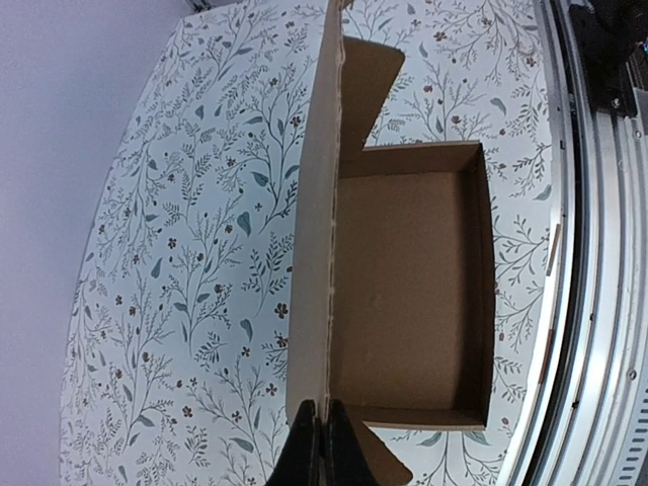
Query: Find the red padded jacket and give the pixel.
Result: I'd need a view that shows the red padded jacket, and this one doesn't.
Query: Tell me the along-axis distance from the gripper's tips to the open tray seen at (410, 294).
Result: The forward offset of the open tray seen at (410, 294) from the gripper's fingertips along the tool axis is 22.1 cm.
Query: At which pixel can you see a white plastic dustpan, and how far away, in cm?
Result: I'd need a view that shows the white plastic dustpan, and this one doesn't.
